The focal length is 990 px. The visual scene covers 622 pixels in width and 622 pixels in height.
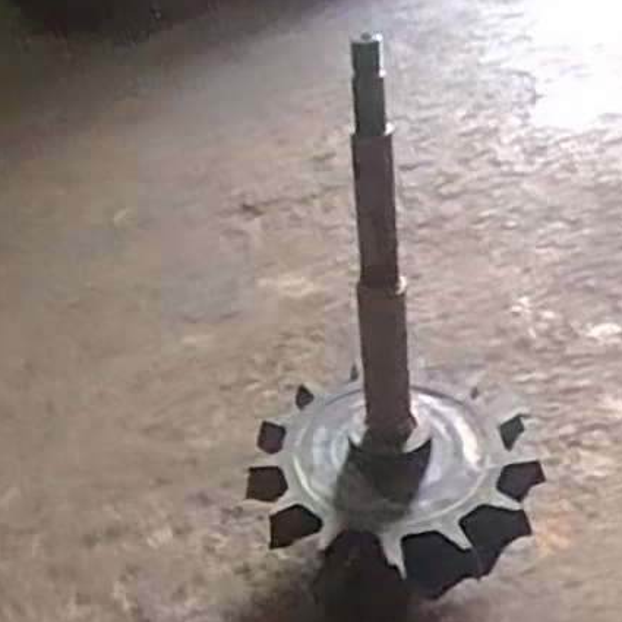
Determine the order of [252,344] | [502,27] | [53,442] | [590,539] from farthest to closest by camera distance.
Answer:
[502,27]
[252,344]
[53,442]
[590,539]

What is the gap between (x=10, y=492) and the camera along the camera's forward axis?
1029 mm

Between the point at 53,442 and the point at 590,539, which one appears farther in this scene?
the point at 53,442

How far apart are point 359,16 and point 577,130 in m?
0.593

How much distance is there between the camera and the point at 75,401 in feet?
3.751

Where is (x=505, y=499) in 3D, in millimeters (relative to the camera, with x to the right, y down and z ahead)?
(160, 155, 828)

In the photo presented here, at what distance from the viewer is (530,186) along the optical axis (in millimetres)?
1509

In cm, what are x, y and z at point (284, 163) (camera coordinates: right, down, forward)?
(-4.6, -25.8, 171.2)

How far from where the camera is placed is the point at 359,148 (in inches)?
26.30

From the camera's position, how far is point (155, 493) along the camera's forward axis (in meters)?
1.005

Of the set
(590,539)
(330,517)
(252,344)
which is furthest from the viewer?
(252,344)

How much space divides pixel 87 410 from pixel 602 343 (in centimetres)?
59.2

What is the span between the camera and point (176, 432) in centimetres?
108.9

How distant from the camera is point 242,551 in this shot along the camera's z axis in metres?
0.945

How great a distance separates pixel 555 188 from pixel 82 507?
0.860 m

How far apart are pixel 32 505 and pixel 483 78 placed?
120.4 centimetres

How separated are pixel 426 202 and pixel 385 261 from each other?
75.2 centimetres

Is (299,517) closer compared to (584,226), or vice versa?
(299,517)

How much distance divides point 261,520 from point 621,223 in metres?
0.683

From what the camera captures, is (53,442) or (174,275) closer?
(53,442)

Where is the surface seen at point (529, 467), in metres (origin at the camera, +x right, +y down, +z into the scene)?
(0.186, 0.133, 0.856)

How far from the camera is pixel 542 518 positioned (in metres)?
0.926

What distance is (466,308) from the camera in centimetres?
122.4
